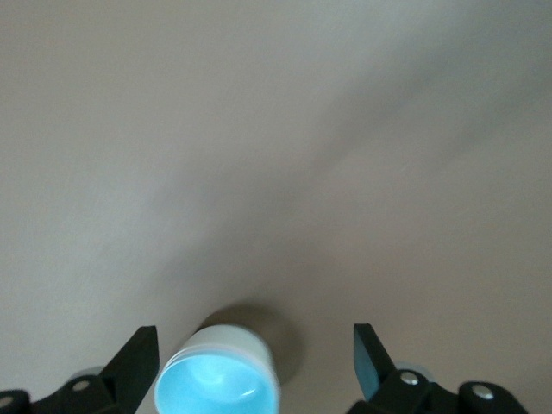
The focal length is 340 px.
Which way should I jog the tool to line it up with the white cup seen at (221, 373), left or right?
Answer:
left
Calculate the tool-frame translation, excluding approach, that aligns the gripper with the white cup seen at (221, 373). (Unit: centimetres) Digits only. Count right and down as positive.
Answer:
[-4.5, 12.6]
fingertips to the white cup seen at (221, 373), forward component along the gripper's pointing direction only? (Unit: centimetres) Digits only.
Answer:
15.8
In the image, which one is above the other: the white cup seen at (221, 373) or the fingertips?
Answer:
the fingertips
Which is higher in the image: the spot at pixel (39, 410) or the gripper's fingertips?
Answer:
the gripper's fingertips
